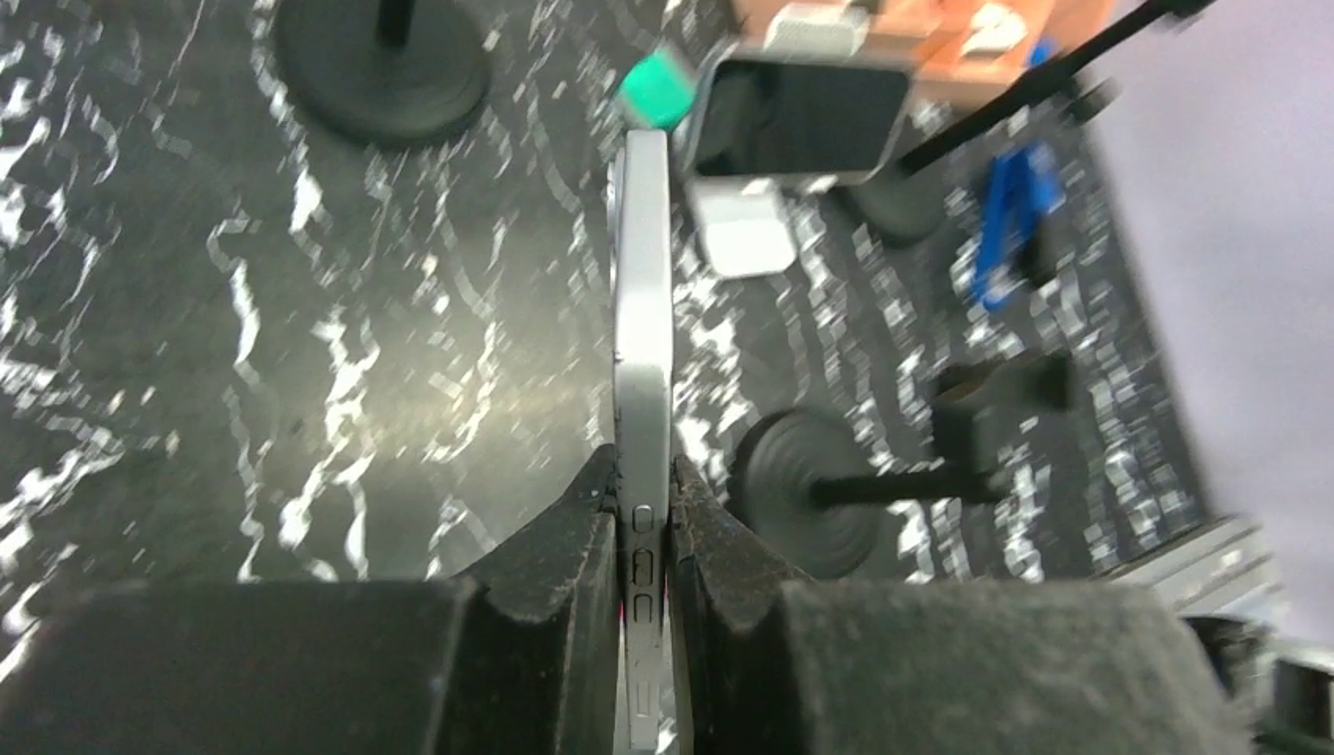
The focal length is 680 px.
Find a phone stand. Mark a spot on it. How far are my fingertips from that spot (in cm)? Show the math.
Where the fingertips would meet: pixel (643, 465), depth ≈ 14.9 cm
Phone stand: pixel (381, 62), depth ≈ 36.2 cm
Ahead = object depth - fingertip depth = 36.2 - 14.9 = 21.3 cm
Right of the fingertips ≈ -14.4 cm
Down from the fingertips ≈ -19.1 cm
Total distance = sqrt(ahead^2 + right^2 + down^2) = sqrt(21.3^2 + (-14.4)^2 + (-19.1)^2) = 32.0 cm
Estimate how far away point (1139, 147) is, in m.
0.664
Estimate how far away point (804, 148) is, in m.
0.397
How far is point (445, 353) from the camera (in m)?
0.364
